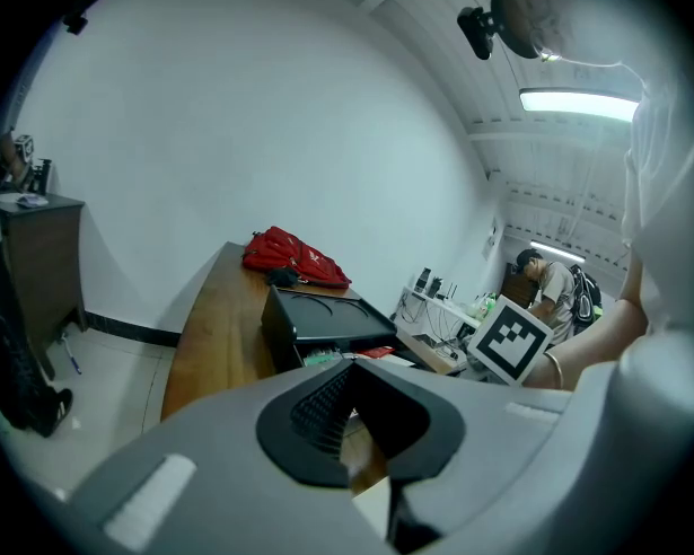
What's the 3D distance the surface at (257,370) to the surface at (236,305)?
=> Best guess: 0.182 meters.
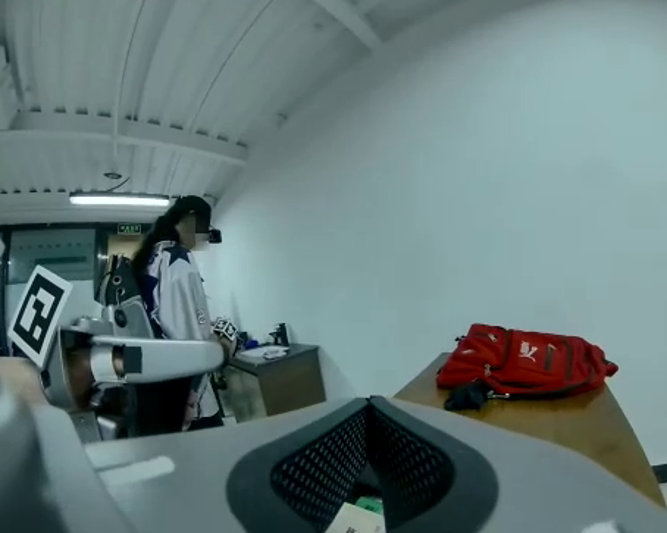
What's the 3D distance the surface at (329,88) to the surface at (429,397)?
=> Best guess: 2.070 meters.
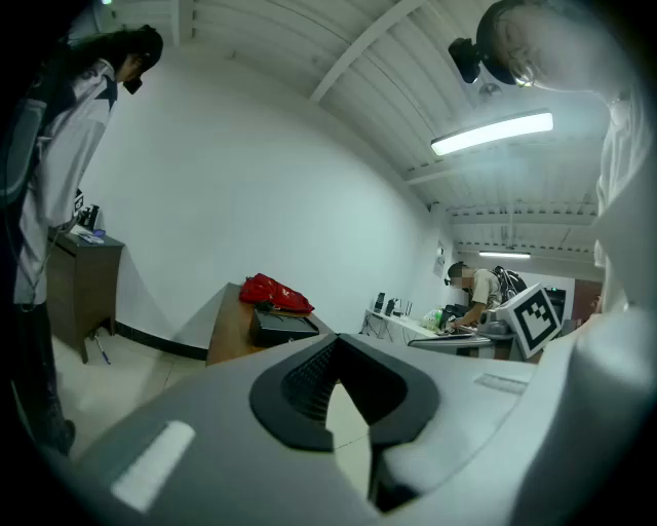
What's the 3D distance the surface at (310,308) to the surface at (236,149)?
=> Best guess: 1.389 meters.
